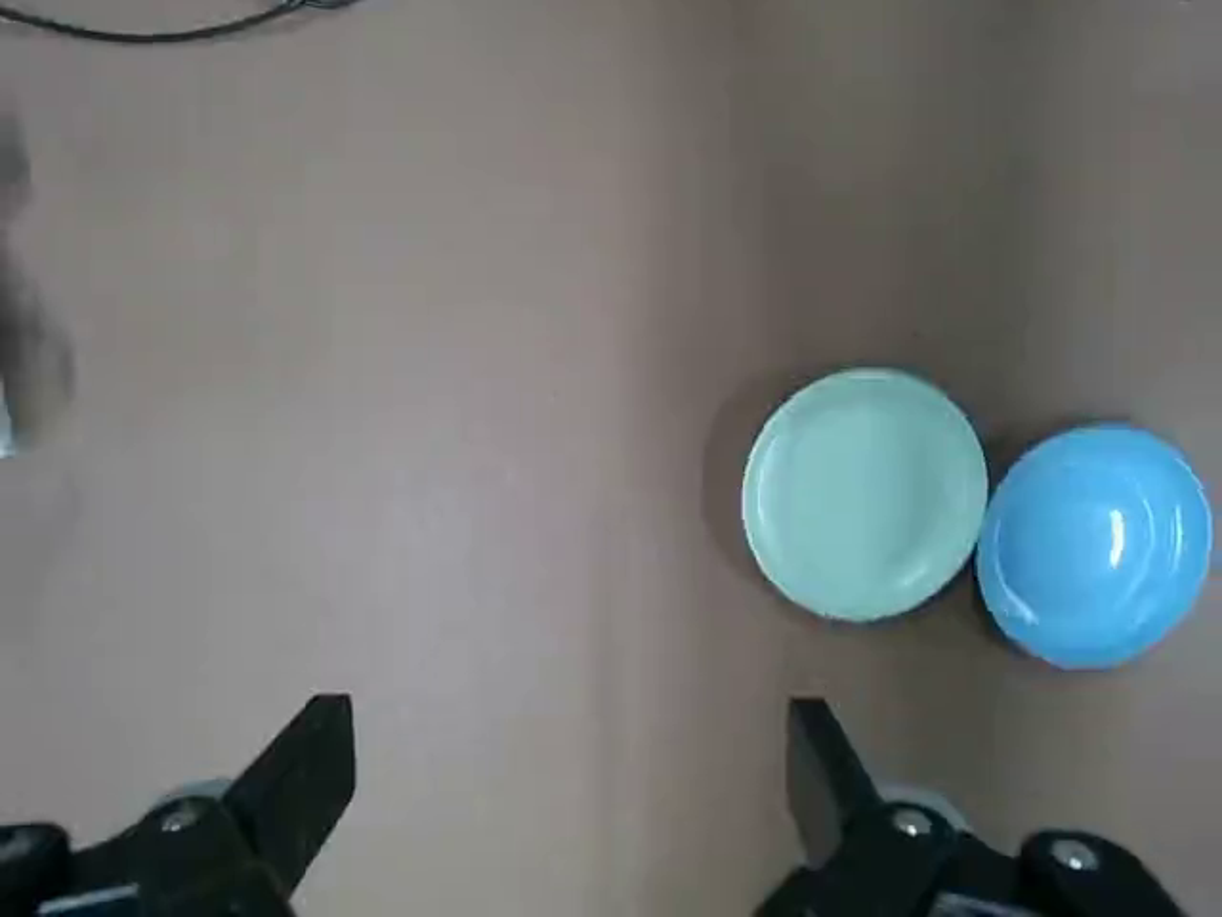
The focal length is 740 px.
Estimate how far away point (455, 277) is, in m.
0.573
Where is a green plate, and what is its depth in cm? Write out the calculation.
Pixel: (867, 476)
Edges: (864, 369), (864, 621)
Size in the image = 621 - 369 = 252 px
True size ≈ 20.3 cm
Distance = focal length · true size / size in the image = 740 · 20.3 / 252 = 59.6 cm
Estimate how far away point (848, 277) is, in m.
0.584
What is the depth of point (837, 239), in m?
0.580
